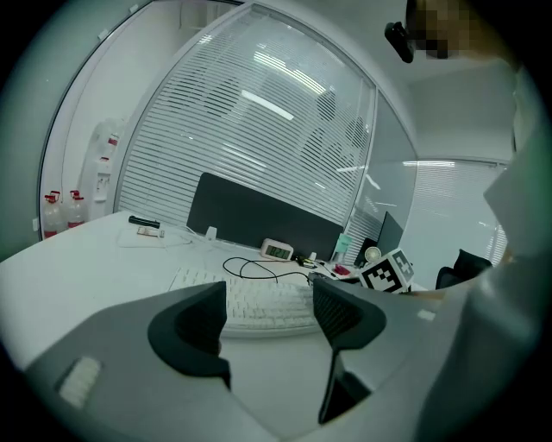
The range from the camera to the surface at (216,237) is 50.4cm.
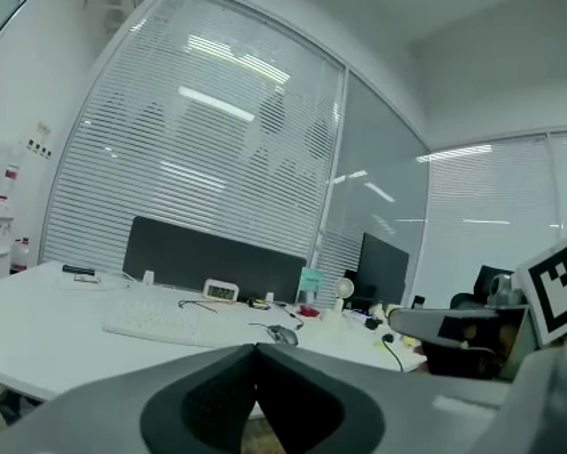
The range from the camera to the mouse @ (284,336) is 51.4cm.
